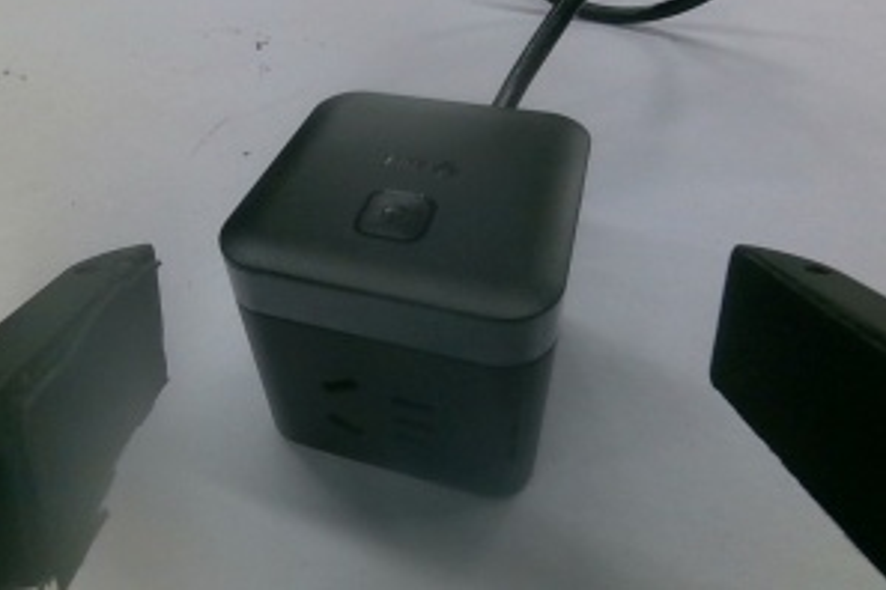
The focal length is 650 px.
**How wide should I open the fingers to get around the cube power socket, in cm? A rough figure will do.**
roughly 6 cm

